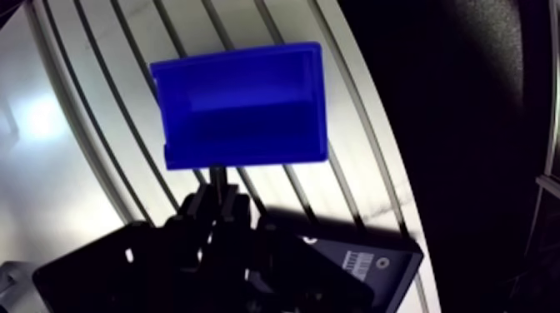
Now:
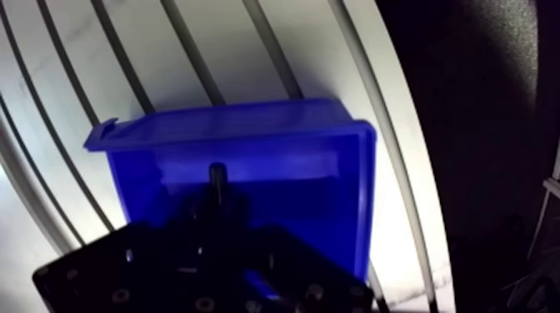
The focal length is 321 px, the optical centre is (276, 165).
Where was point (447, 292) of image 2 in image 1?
[412, 210]
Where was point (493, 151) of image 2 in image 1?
[484, 148]
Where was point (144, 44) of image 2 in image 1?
[185, 17]
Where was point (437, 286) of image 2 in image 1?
[402, 203]
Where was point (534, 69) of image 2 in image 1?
[520, 69]
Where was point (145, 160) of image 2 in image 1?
[181, 91]
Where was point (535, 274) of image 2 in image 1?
[534, 272]
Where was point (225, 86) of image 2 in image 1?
[237, 42]
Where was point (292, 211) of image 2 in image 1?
[281, 126]
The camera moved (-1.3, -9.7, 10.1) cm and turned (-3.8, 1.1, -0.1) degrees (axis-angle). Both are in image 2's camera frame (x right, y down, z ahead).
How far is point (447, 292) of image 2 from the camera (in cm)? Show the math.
Same point in image 1: (412, 210)
Lens distortion: too large to triangulate
Depth by eye: about 27.1 cm
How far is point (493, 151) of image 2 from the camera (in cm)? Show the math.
Same point in image 1: (484, 148)
Lens distortion: too large to triangulate
Depth by eye: about 117.5 cm
